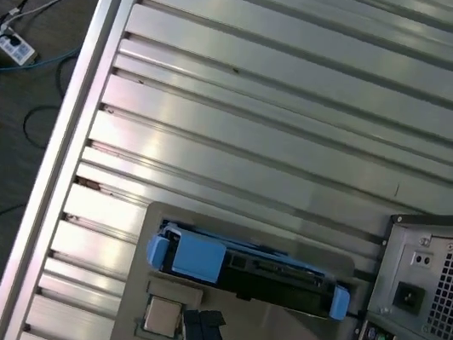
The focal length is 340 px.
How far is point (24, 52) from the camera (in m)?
1.182
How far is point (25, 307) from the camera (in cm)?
34.2
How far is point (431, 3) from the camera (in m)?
0.356
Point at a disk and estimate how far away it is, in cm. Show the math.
Location: (249, 269)
Endpoints: (150, 243), (349, 301)
Size in pixels = sqrt((349 - 150)**2 + (301 - 243)**2) = 207 px
Actual size ~ 11.3 cm
Depth = focal length * actual size / size in pixels = 340 * 11.3 / 207 = 18.6 cm
